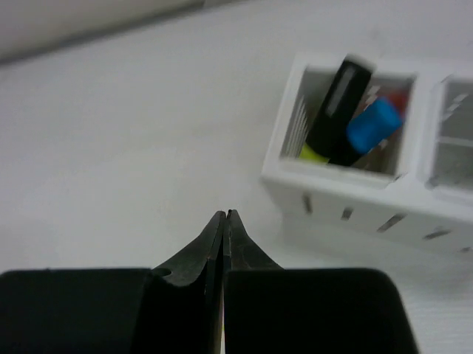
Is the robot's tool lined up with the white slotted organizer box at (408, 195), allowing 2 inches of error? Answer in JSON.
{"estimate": false}

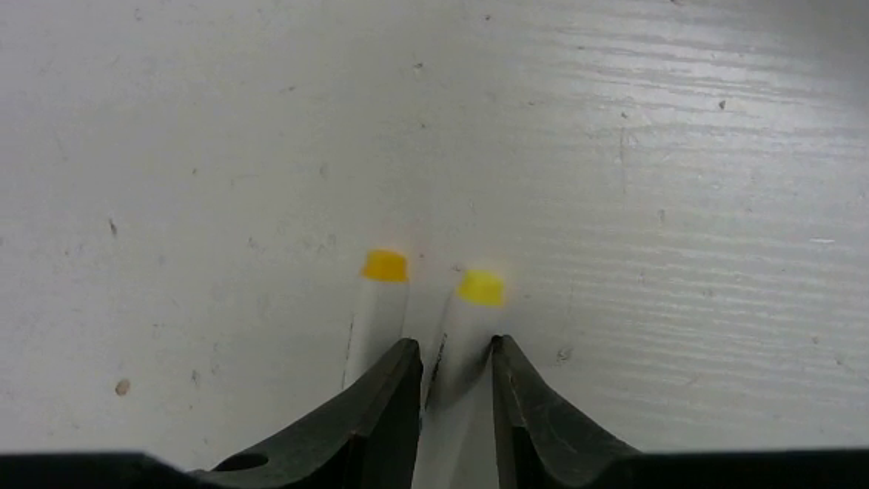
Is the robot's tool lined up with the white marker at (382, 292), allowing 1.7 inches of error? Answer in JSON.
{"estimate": true}

